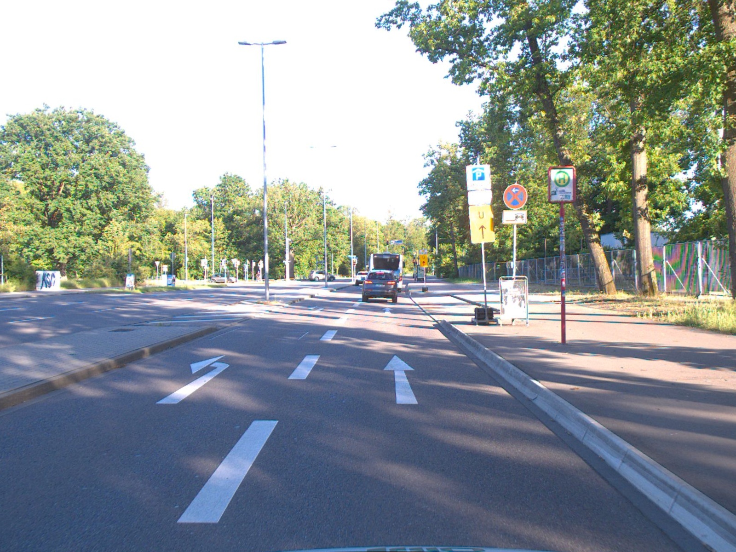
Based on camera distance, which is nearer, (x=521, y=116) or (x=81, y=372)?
(x=81, y=372)

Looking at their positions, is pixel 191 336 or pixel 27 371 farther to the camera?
pixel 191 336

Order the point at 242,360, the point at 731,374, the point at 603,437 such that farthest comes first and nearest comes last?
the point at 242,360 > the point at 731,374 > the point at 603,437

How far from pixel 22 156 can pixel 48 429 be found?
81.8 meters

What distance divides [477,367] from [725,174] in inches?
386

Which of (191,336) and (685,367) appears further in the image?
(191,336)

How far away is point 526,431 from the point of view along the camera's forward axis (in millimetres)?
6927

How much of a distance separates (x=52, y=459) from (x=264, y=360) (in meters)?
6.38

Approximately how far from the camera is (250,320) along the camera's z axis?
22.5 m

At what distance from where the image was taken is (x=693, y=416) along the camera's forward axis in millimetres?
6631

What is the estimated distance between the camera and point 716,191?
721 inches

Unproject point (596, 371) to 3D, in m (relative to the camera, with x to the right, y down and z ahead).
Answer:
(3.00, 1.19, 9.69)

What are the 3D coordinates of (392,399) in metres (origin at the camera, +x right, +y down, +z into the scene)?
(0.28, 1.37, 8.61)

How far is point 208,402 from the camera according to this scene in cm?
834

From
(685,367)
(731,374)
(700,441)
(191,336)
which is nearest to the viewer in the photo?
(700,441)

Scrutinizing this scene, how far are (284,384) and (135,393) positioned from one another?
6.10 ft

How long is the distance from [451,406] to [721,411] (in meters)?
2.72

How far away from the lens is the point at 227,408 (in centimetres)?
798

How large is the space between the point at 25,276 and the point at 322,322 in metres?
39.9

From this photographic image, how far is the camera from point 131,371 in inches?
431

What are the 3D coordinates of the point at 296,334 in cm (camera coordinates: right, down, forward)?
(-166, 130, 1732)

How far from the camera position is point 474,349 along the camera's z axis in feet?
46.5

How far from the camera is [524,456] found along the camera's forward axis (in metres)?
6.06
